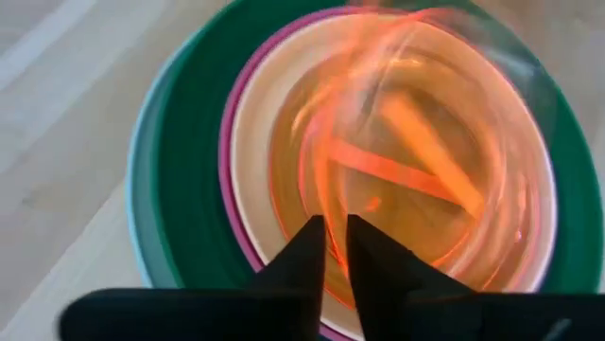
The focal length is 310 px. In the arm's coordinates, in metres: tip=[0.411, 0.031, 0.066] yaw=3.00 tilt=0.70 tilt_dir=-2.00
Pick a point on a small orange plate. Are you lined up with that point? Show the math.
Small orange plate: pixel (413, 154)
Where the gripper would land if lowered straight down: (295, 244)
Error right in the image ≈ 0.063 m
Error up in the image ≈ 0.048 m
Image right, in the arm's axes = (cos(yaw), sin(yaw)) = (cos(3.00), sin(3.00)) = (-0.990, 0.141)
Image up, in the arm's axes = (-sin(yaw), cos(yaw)) = (-0.141, -0.990)
Move = error right × image right + error up × image up = 0.063 × (-0.990, 0.141) + 0.048 × (-0.141, -0.990) = (-0.069, -0.039) m
Goal = tip + move = (0.411, 0.031) + (-0.069, -0.039) = (0.342, -0.008) m
Length of the move = √((-0.069)² + (-0.039)²) = 0.079 m
Lined up (within 0.02 m)? 0.079 ≥ 0.02, so no
